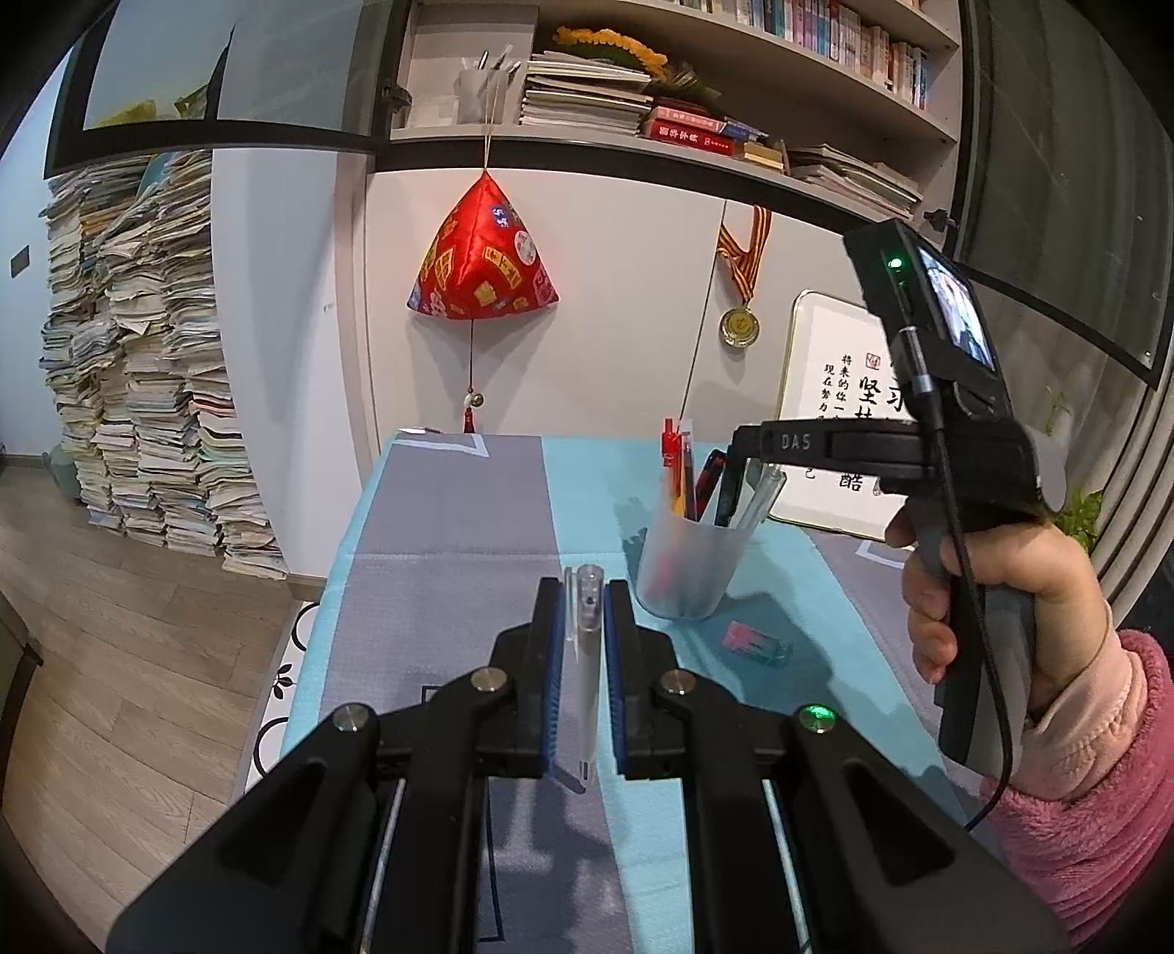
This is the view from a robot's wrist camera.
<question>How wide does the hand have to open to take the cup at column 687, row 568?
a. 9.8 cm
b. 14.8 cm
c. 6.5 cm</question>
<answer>c</answer>
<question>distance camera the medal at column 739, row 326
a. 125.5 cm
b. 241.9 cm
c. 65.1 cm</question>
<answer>c</answer>
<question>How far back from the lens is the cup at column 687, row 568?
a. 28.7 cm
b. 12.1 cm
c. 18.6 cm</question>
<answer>a</answer>
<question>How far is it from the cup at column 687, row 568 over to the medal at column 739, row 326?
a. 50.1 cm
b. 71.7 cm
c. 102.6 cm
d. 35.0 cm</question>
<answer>a</answer>
